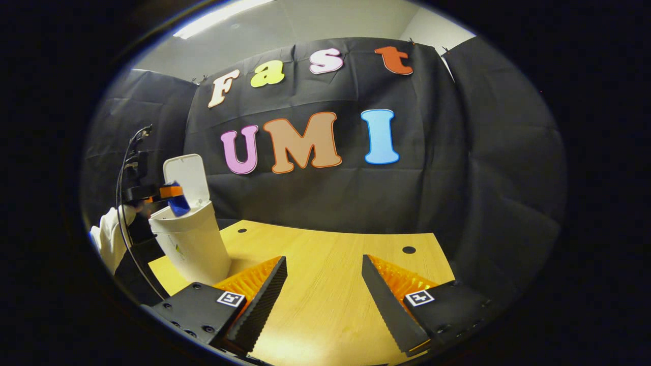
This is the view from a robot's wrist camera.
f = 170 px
In this picture, how far from the camera is the table at x=325, y=254?
That's 624 millimetres.
How far apart are the table at x=325, y=254 and the point at x=228, y=273 in real space, point to point?
Looks like 388 millimetres.
Give the 3D distance separating the point at x=406, y=190 and the point at x=327, y=214.
The distance is about 417 millimetres.
Can you tell me whether the point at x=406, y=190 or the point at x=327, y=214 is closer to the camera?
The point at x=406, y=190.
What is the distance between the camera and the point at x=192, y=248?
334 millimetres.
Quick one: depth of the point at x=269, y=207?
Depth: 927 millimetres.
Estimate how far from the lens the point at x=228, y=273 is.
Maybe 478 millimetres.
